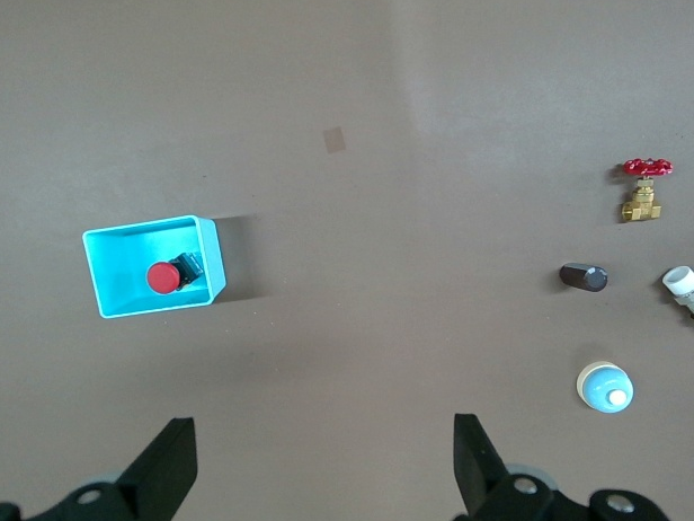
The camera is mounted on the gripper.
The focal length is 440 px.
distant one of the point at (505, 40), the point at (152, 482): The point at (505, 40).
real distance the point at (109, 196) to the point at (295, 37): 0.321 metres.
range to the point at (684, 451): 0.581 metres.
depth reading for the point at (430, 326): 0.581 metres.
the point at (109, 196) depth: 0.587 metres.
